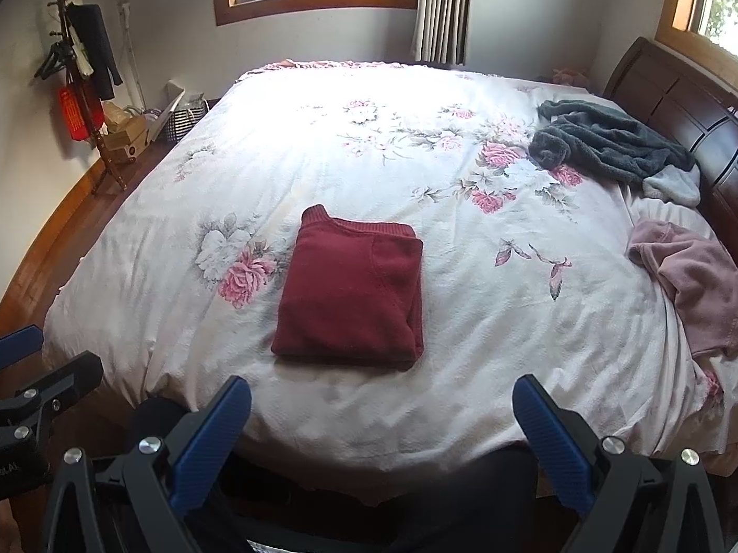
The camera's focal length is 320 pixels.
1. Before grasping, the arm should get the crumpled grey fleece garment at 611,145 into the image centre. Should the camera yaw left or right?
right
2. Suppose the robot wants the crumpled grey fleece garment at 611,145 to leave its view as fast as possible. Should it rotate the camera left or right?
left
